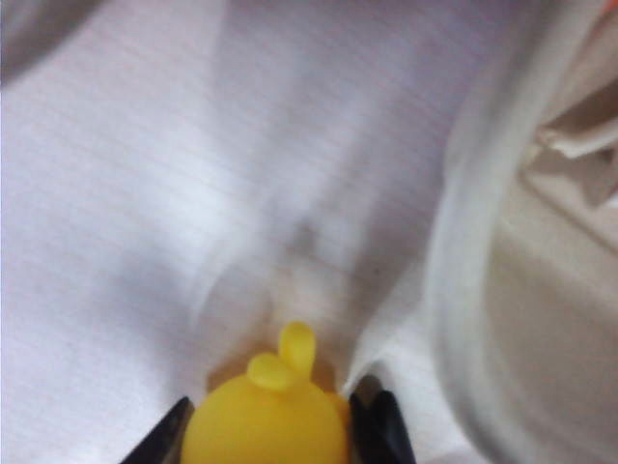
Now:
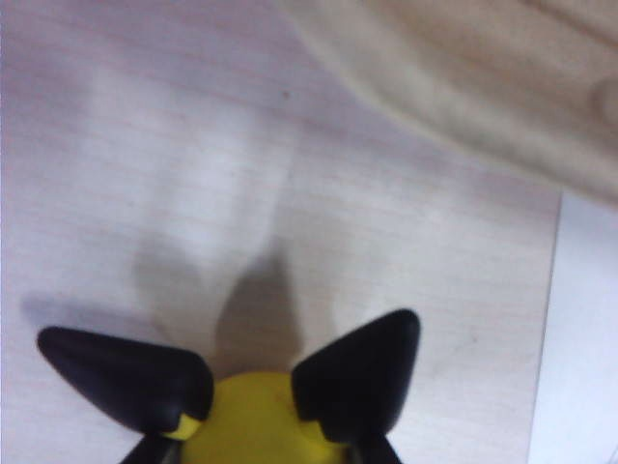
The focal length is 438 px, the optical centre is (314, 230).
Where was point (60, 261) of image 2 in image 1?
[159, 356]
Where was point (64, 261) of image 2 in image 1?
[162, 357]
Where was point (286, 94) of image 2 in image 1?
[383, 273]
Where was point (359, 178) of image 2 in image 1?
[422, 344]
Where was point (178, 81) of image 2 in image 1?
[299, 248]
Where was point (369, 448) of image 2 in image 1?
on the gripper
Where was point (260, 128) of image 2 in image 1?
[353, 292]
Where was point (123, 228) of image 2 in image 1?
[217, 342]
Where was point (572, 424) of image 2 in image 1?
out of view
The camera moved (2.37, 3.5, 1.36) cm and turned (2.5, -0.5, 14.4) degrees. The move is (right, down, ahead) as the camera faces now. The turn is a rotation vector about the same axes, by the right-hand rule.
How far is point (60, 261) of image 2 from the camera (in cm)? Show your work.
Match in image 1: (159, 356)
Lens distortion: small
Without the rotation = (159, 356) rotated by (-2.5, 0.5, -14.4) degrees = (200, 411)
Disparity in y = 411 - 261 = 150 px
Pixels from centre = 411 - 230 = 181 px
Depth = (focal length · move down - pixels from centre · move ahead) / disparity = (438 · 3.5 - 181 · 1.36) / 150 = (1533 - 246.16) / 150 = 1286.84 / 150 = 8.6 cm
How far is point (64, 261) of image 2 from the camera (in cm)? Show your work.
Match in image 1: (162, 357)
Lens distortion: small
Without the rotation = (162, 357) rotated by (-2.5, 0.5, -14.4) degrees = (203, 411)
Disparity in y = 411 - 261 = 150 px
Pixels from centre = 411 - 230 = 181 px
Depth = (focal length · move down - pixels from centre · move ahead) / disparity = (438 · 3.5 - 181 · 1.36) / 150 = (1533 - 246.16) / 150 = 1286.84 / 150 = 8.6 cm
